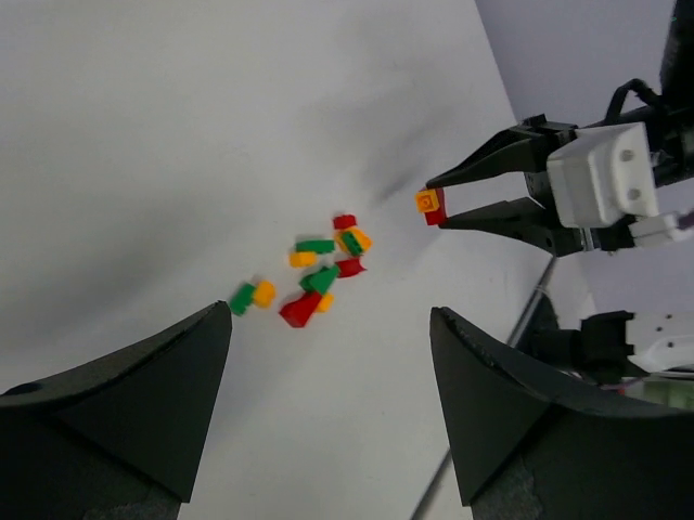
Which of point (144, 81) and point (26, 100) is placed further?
point (144, 81)

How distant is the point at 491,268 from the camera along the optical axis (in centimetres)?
60.3

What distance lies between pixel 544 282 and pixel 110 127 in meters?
0.678

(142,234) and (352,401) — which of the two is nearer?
(142,234)

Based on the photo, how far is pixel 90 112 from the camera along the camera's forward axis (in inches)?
10.20

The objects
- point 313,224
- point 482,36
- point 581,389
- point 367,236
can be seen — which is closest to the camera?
point 581,389

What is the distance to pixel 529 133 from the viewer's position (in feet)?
0.928

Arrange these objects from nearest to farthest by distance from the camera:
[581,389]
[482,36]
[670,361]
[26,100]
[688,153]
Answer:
[581,389] < [26,100] < [688,153] < [670,361] < [482,36]

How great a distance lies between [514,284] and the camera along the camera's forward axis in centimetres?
64.9

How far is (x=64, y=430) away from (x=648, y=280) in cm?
93.9

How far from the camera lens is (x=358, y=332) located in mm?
401

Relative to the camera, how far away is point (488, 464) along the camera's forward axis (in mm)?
90

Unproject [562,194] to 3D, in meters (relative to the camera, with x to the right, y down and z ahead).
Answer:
(0.117, -0.037, 0.228)

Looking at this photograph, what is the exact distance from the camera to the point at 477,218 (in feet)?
1.113

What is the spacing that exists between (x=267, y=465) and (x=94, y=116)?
0.268 m

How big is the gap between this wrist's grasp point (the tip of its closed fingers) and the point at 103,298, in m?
0.174

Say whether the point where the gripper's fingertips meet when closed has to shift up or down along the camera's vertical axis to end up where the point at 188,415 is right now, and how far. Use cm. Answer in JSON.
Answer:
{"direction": "down", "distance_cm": 2.3}

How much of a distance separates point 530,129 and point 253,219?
21.8 centimetres

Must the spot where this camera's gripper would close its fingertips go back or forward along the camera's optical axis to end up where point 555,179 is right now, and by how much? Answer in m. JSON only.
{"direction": "forward", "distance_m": 0.080}

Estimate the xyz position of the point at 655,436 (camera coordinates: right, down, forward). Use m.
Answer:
(0.033, 0.019, 0.045)

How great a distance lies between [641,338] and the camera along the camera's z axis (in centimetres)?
51.3

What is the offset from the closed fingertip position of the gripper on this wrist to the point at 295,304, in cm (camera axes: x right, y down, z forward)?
(-3.4, 1.6, 18.8)

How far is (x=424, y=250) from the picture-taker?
1.610 feet

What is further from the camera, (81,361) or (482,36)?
(482,36)

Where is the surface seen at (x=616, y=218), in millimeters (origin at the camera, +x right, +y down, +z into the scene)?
(138, -23, 214)

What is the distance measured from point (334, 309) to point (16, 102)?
263 millimetres

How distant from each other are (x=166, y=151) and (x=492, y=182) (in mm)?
489
